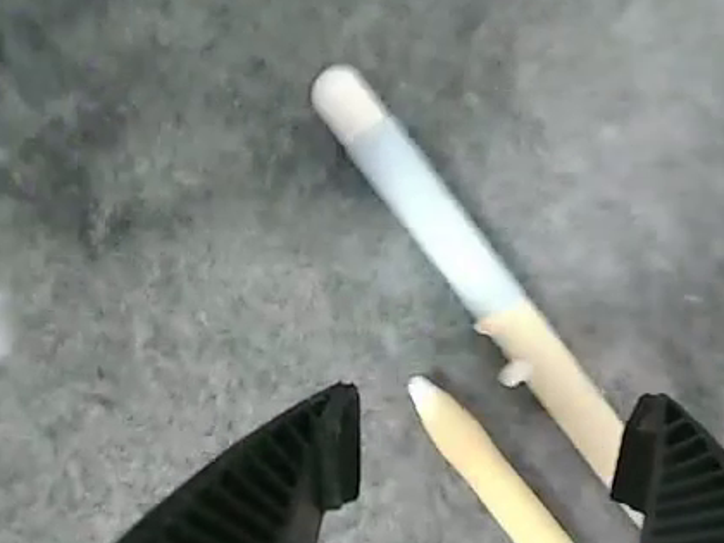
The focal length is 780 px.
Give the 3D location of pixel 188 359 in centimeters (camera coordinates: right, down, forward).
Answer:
(-3.9, 2.0, 17.9)

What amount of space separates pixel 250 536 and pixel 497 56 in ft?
0.403

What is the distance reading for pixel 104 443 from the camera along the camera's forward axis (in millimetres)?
180

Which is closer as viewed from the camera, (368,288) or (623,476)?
(623,476)

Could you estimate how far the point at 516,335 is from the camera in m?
0.178

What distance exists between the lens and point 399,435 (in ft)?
0.603

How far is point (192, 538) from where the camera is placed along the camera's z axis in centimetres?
9.5

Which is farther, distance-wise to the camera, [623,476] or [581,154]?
[581,154]

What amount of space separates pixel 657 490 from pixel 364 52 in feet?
0.376

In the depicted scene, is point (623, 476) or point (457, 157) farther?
point (457, 157)

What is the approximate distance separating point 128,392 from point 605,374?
4.40 inches

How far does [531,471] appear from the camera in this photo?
0.612 ft

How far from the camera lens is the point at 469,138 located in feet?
0.583

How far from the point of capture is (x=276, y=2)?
6.81 inches

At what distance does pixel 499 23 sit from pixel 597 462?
4.22 inches

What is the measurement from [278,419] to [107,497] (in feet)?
0.268

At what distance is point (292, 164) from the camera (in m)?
0.176

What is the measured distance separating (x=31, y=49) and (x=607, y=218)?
13.2cm

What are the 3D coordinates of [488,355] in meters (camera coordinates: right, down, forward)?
(0.030, 0.020, 0.183)

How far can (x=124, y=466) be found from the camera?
181mm

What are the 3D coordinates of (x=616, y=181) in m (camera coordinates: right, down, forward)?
(0.060, -0.021, 0.181)
